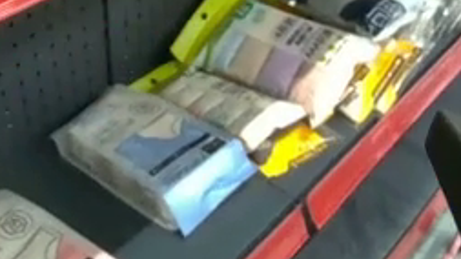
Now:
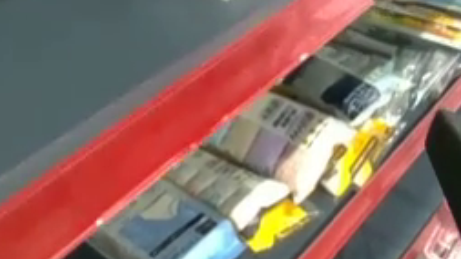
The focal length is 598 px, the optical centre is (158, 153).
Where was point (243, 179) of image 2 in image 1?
[254, 100]
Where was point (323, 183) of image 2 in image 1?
[342, 108]
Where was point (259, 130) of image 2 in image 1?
[271, 50]
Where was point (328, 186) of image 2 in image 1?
[348, 112]
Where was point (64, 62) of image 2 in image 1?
out of view
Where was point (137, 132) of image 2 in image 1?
out of view
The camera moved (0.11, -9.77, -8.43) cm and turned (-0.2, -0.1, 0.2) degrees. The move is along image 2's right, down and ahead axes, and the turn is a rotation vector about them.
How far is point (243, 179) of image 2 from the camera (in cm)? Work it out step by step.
Match in image 1: (254, 100)
Lens distortion: small
Without the rotation = (254, 100) rotated by (0.2, 0.1, -0.2) degrees = (255, 98)
Disparity in y = 98 - 179 = -81 px
Pixels from centre = 98 - 153 = -55 px
Depth = (focal length × move down - pixels from centre × move ahead) / disparity = (598 × (-9.77) - (-55) × (-8.43)) / (-81) = (-5842.46 - 463.65) / (-81) = -6306.11 / (-81) = 77.9 cm
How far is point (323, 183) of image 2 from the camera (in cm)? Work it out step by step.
Match in image 1: (342, 108)
Lens distortion: small
Without the rotation = (342, 108) rotated by (0.2, 0.1, -0.2) degrees = (343, 105)
Disparity in y = 105 - 183 = -78 px
Pixels from centre = 105 - 153 = -48 px
Depth = (focal length × move down - pixels from centre × move ahead) / disparity = (598 × (-9.77) - (-48) × (-8.43)) / (-78) = (-5842.46 - 404.64) / (-78) = -6247.1 / (-78) = 80.1 cm
